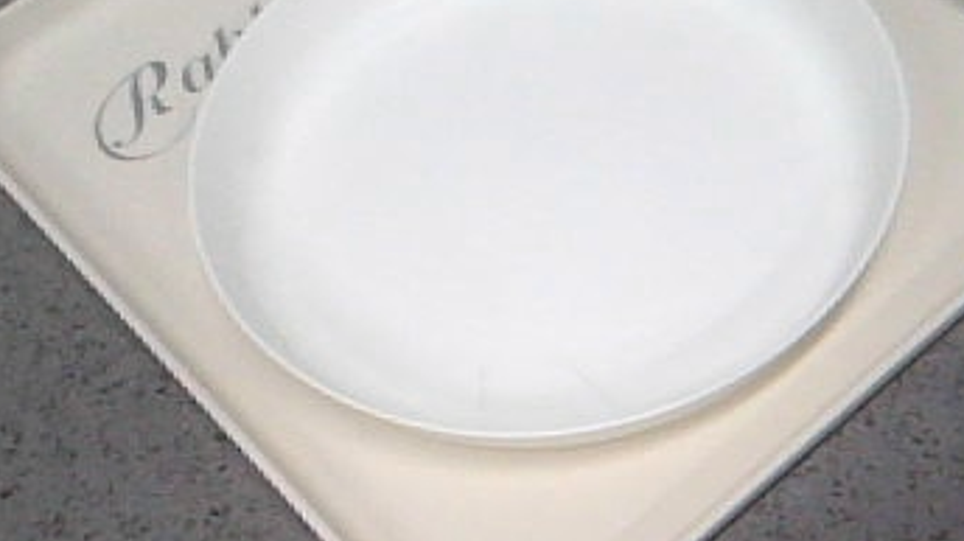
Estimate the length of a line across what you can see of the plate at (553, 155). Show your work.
Real span ≈ 18.3 cm
Edge pixels: (191, 162), (903, 162)
Span in the image = 903 − 191 = 712 px
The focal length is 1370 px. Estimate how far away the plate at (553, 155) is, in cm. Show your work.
Depth = focal length × real span / span in the image = 1370 × 18.3 / 712 = 35.2 cm
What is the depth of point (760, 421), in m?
0.326
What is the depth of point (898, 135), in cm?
34.8
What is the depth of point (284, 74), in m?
0.381
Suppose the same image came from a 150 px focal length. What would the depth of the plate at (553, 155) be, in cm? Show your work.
Depth = focal length × real span / span in the image = 150 × 18.3 / 712 = 3.9 cm
